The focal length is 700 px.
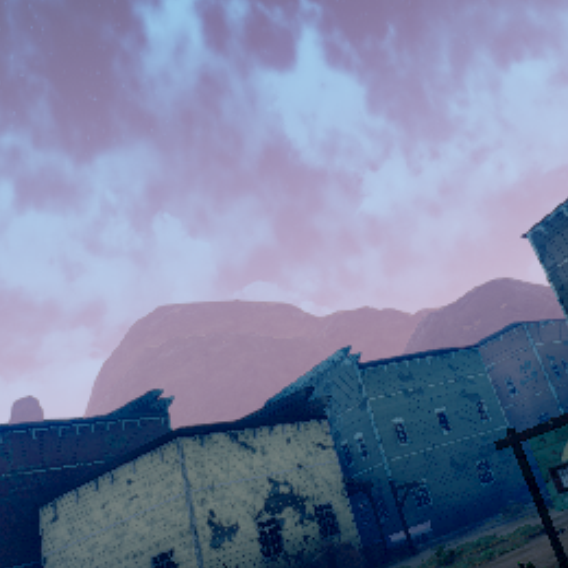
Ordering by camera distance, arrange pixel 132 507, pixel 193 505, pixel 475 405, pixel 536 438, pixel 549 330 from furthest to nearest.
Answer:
pixel 549 330
pixel 475 405
pixel 132 507
pixel 193 505
pixel 536 438

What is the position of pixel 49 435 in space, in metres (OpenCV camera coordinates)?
(-12.11, 7.38, 40.69)

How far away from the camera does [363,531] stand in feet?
171

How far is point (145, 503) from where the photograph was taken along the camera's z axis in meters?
32.5

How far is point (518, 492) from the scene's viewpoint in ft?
196

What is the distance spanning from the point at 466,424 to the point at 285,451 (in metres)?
22.3

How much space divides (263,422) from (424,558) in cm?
915

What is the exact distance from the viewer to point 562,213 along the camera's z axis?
102 ft

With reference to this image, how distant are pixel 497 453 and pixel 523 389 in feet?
52.2

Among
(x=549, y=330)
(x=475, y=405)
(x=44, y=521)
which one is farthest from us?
(x=549, y=330)

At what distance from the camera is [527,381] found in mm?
67600

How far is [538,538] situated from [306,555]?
15.8 metres

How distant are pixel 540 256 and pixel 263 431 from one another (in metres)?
15.4

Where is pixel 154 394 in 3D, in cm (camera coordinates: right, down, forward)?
(-793, 634, 4750)

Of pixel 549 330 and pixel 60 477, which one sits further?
pixel 549 330

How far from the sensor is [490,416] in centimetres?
5508

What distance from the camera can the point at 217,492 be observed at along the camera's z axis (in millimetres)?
32010

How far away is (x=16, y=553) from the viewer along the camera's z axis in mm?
37475

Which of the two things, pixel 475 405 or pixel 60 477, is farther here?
pixel 475 405

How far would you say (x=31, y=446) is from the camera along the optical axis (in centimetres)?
3978

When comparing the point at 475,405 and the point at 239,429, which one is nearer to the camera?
the point at 239,429

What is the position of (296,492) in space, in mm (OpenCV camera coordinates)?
(754, 9139, 35372)

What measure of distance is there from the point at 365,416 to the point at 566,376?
1076 inches
